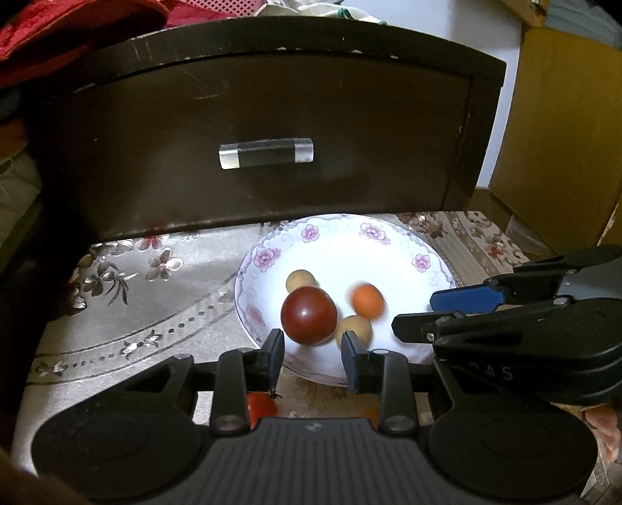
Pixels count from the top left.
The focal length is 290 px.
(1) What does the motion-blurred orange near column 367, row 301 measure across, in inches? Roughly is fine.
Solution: Somewhere near 1 in.
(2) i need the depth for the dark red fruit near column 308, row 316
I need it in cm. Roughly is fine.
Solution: It's 19 cm away.
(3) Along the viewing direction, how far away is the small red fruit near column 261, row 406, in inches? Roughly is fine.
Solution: 6 in or so.
